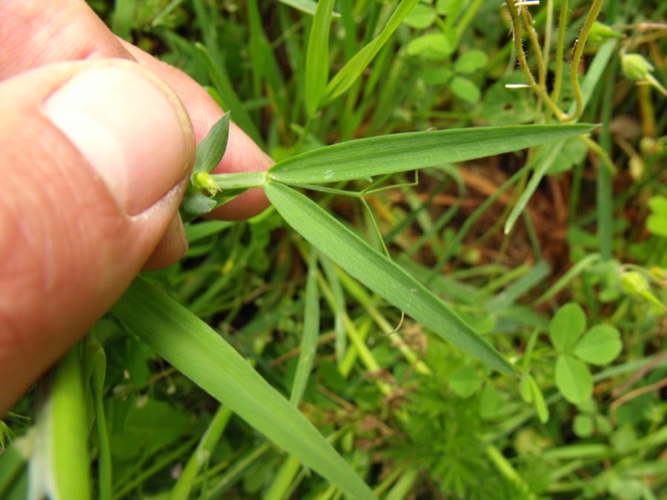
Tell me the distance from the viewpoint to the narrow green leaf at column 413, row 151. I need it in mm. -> 104
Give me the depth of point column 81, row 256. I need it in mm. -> 94
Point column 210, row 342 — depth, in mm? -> 103
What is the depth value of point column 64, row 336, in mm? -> 94
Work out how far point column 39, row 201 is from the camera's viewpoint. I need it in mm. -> 92
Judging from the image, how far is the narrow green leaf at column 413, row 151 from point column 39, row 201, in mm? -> 45
